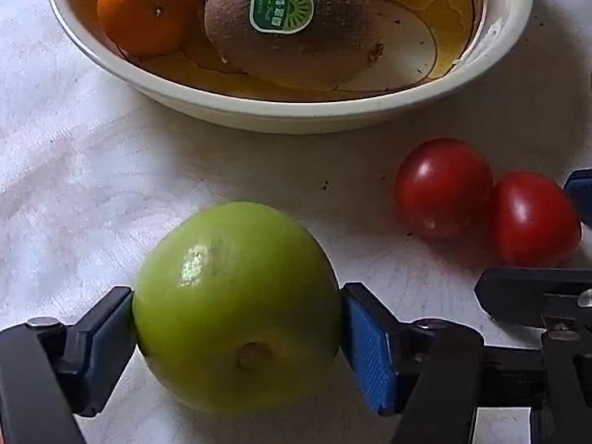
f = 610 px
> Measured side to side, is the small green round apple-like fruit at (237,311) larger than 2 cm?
yes
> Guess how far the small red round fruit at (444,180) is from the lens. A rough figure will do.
18 cm
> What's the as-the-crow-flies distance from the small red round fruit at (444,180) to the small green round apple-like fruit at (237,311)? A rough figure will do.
9 cm
